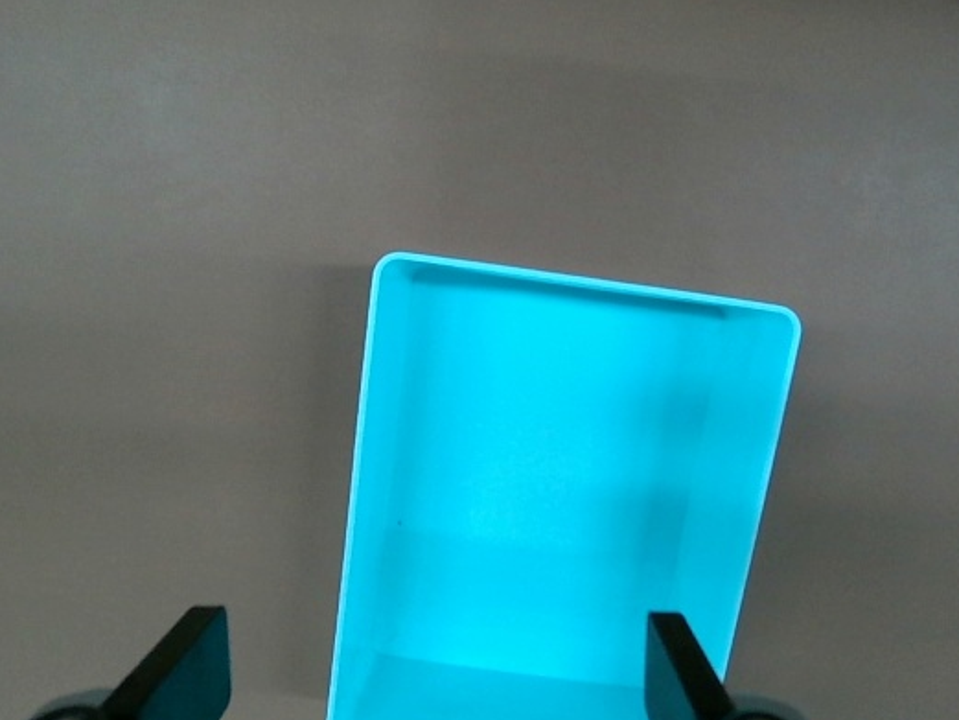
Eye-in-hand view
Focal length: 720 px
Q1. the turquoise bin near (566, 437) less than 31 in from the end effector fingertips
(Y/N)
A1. Y

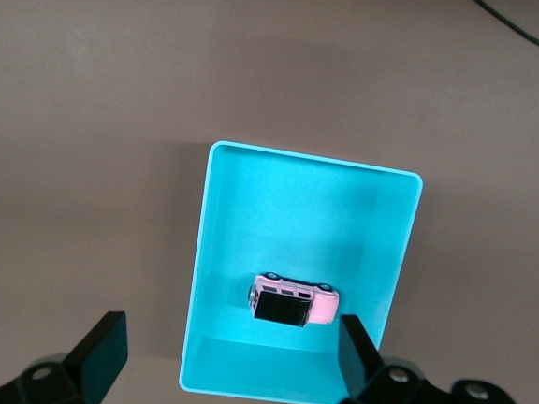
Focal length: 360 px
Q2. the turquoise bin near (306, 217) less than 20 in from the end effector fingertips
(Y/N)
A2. Y

